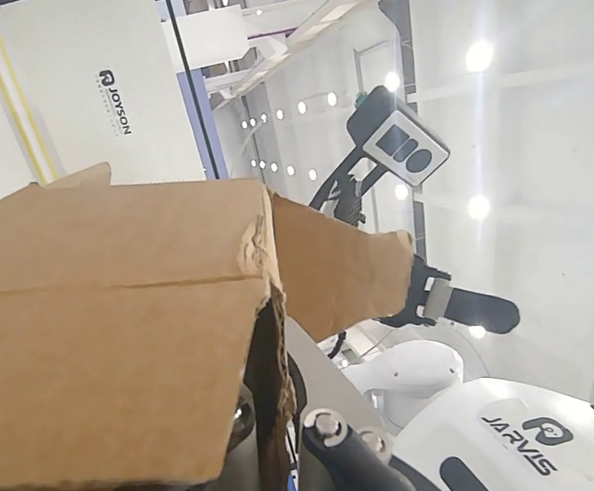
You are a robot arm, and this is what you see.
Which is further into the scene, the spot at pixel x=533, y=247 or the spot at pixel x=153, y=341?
The spot at pixel x=533, y=247

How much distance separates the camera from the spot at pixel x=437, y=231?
19 feet

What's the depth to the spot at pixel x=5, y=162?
7 feet

